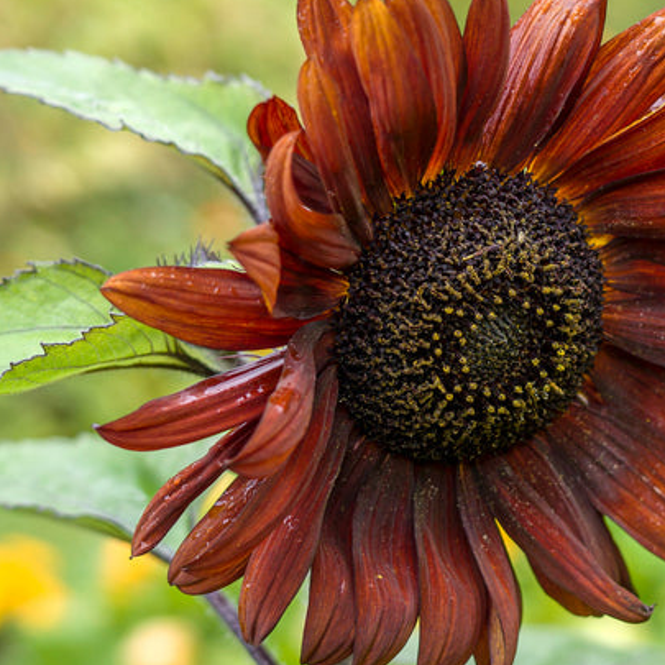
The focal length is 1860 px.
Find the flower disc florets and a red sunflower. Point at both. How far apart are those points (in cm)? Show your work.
Flower disc florets: pixel (470, 317), depth ≈ 36.0 cm
Red sunflower: pixel (475, 319), depth ≈ 36.1 cm
Difference in the image plane ≈ 0.1 cm
Depth difference = 36.1 − 36.0 = 0.1 cm
Straight-line distance = √(difference in the image plane² + depth difference²) = √(0.1² + 0.1²) = 0.1 cm
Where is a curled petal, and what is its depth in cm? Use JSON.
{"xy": [480, 53], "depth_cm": 35.1}
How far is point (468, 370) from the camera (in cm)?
36.1
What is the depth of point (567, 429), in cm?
38.3
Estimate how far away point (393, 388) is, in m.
0.357
